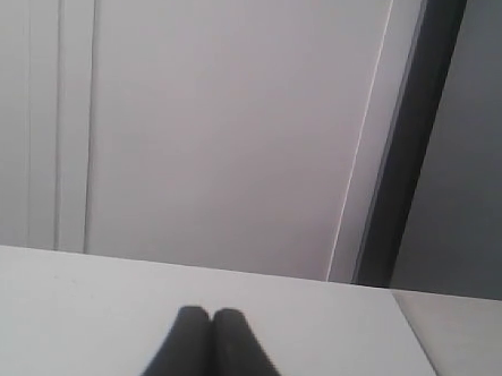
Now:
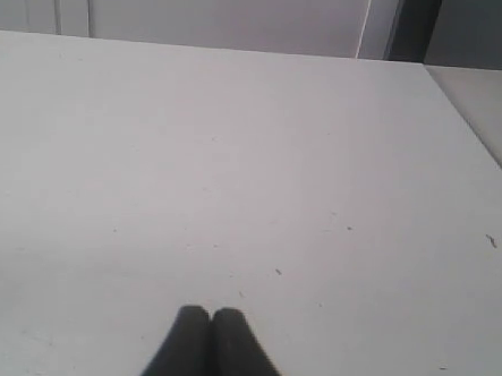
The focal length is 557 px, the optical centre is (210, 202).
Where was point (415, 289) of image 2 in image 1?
out of view
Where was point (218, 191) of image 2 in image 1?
out of view
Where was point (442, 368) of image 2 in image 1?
out of view
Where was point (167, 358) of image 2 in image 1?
on the gripper
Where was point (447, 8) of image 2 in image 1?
[413, 213]
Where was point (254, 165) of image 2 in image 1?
out of view
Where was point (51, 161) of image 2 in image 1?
out of view
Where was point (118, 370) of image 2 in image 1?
out of view
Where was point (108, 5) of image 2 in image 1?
[104, 196]
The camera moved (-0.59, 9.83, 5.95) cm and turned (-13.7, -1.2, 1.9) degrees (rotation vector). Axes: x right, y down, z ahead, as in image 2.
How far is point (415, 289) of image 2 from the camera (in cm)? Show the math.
Same point in image 1: out of view, so can't triangulate
Depth ≈ 37.3 cm
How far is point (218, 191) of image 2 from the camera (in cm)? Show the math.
Same point in image 1: out of view, so can't triangulate
Depth ≈ 44.7 cm
